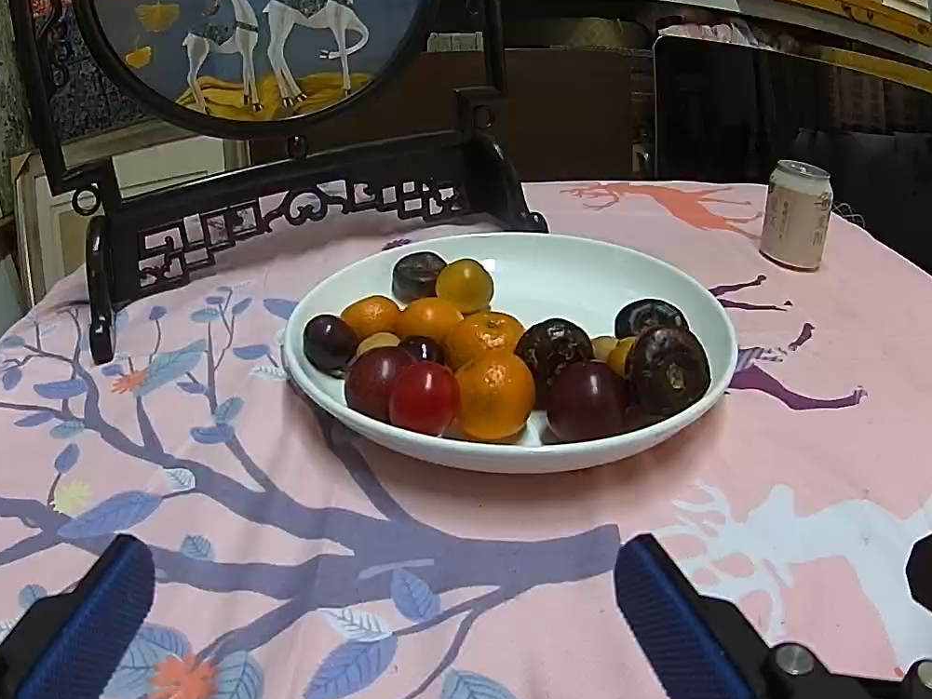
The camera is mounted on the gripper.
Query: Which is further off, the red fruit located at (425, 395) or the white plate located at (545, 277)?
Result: The white plate
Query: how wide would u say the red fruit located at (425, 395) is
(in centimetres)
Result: Roughly 2.8 centimetres
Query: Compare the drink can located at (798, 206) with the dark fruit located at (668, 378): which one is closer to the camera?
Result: The dark fruit
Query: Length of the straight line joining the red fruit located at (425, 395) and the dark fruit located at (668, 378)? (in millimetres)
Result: Roughly 106 millimetres
